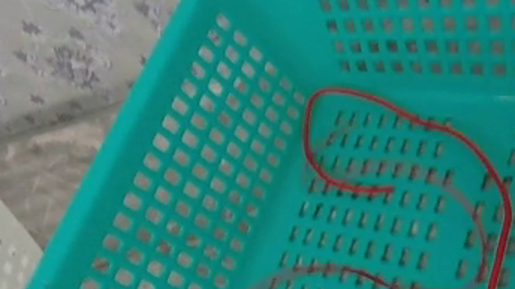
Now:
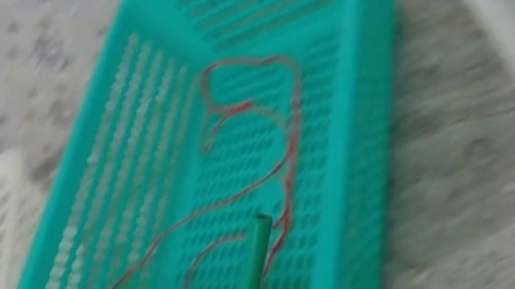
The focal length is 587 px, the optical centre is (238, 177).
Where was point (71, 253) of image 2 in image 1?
out of view
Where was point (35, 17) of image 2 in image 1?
out of view
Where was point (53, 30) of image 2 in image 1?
out of view
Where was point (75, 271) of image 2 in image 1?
out of view
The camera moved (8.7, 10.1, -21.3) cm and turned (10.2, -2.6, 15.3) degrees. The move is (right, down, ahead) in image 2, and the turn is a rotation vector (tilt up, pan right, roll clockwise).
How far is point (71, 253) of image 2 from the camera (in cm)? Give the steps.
Same point in image 1: out of view, so can't triangulate
Estimated depth ≈ 43.2 cm
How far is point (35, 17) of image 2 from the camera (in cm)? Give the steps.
Same point in image 1: out of view, so can't triangulate
Estimated depth ≈ 57.9 cm
